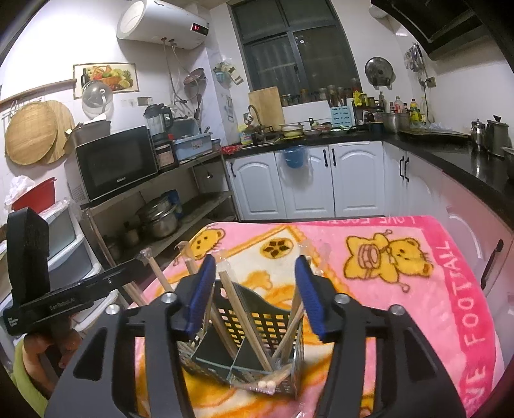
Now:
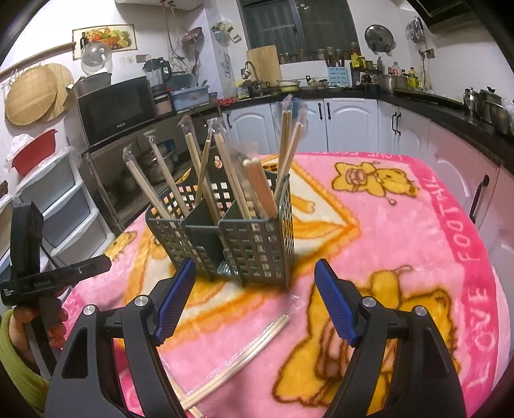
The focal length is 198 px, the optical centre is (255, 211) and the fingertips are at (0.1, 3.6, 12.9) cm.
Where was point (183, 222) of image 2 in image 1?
[194, 355]
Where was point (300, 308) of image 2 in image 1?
[307, 413]
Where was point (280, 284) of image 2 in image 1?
[290, 395]
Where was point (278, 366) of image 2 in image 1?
out of view
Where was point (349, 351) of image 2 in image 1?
out of view
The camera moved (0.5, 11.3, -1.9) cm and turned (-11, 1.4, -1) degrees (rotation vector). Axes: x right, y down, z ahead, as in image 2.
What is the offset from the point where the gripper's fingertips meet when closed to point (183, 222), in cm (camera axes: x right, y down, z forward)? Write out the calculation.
Same point in image 1: (194, 355)
Lens distortion: too large to triangulate
Estimated depth: about 21.4 cm
Right of the camera: about -8.1 cm
Down from the camera: about 1.2 cm
Offset = (right, down, depth) - fingertips = (-8.1, 1.2, 21.4) - (0.1, 3.6, 12.9) = (-8.2, -2.4, 8.5) cm
Between the fingers? no
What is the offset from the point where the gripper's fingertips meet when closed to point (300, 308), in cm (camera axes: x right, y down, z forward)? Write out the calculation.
Same point in image 1: (307, 413)
Lens distortion: too large to triangulate
Estimated depth: about 20.6 cm
Right of the camera: about 5.3 cm
Down from the camera: about 11.2 cm
Offset = (right, down, depth) - fingertips = (5.3, 11.2, 20.6) - (0.1, 3.6, 12.9) = (5.2, 7.6, 7.7) cm
Between the fingers? no
